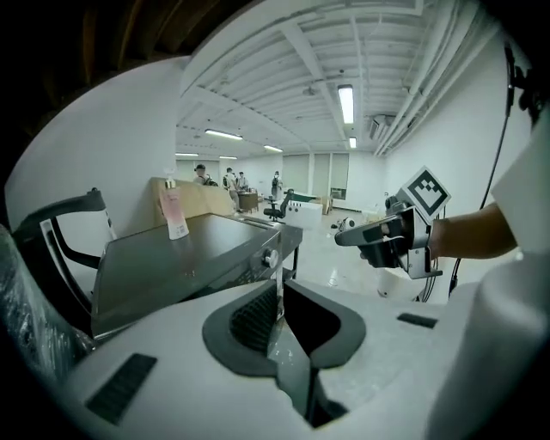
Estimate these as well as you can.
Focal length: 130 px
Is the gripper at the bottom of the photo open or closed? The gripper is open.
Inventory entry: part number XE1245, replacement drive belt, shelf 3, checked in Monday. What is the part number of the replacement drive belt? XE1245
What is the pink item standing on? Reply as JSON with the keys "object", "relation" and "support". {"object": "pink bottle", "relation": "on", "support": "dark table"}
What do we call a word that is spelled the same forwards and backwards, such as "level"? A word that reads the same in both directions is called a palindrome.
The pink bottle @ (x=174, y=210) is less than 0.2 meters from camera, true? no
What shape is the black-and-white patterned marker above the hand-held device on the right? Square
